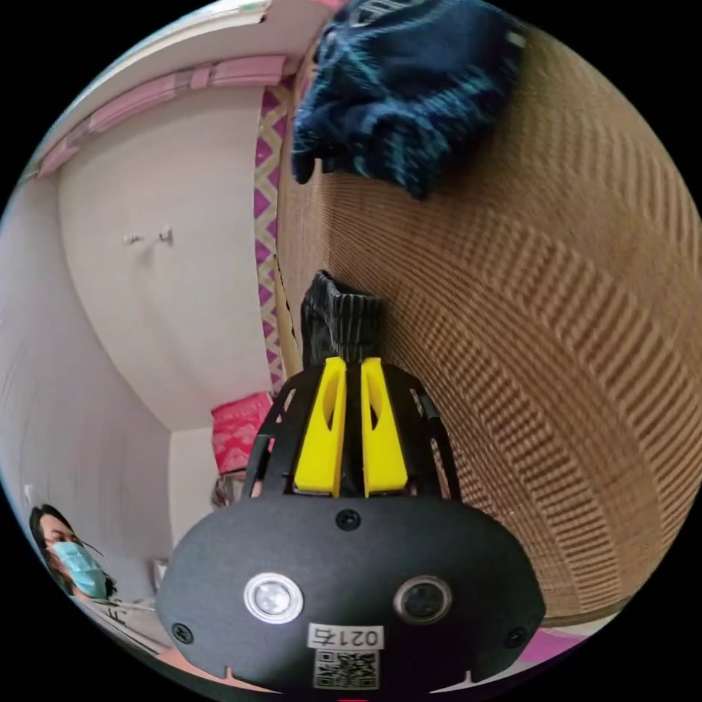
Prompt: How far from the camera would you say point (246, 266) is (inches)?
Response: 60.6

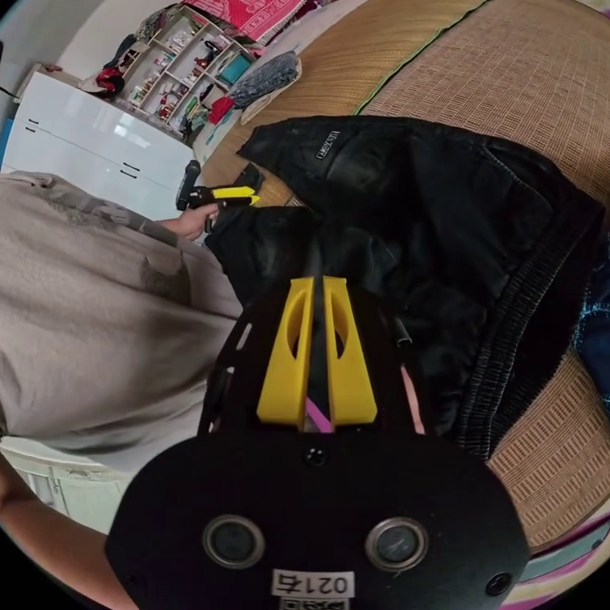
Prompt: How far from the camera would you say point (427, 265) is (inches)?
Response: 11.2

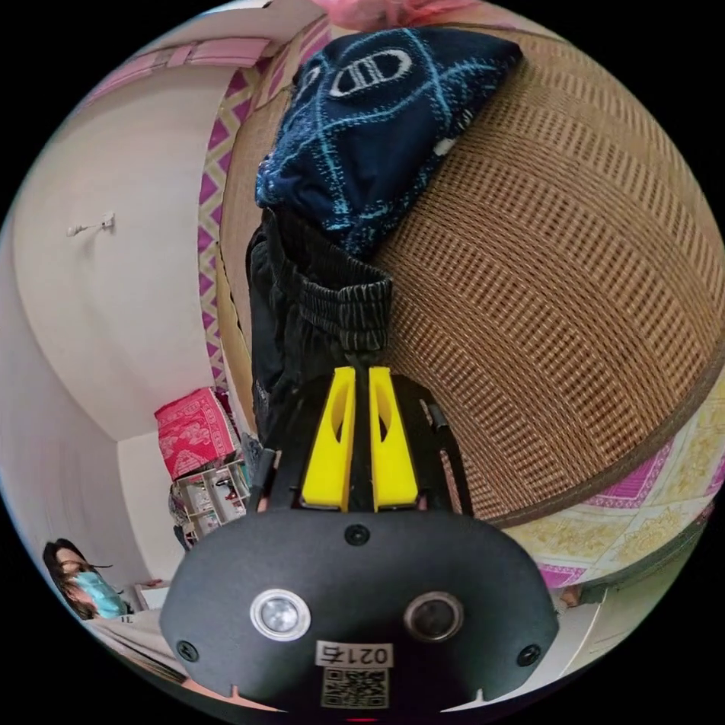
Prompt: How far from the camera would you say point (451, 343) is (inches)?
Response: 6.0

